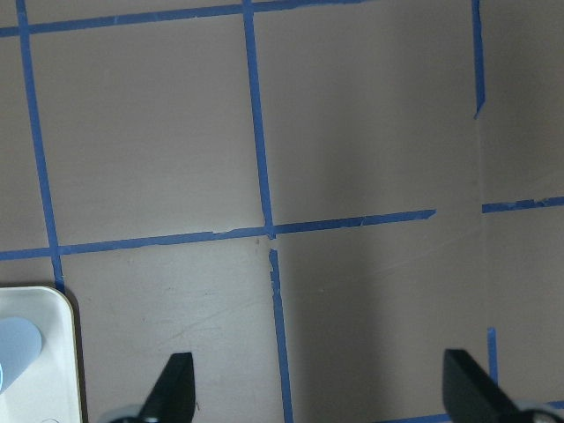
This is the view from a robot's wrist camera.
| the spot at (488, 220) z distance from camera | 45.8 cm |
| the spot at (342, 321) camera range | 46.6 cm |
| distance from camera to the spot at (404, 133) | 44.9 cm |
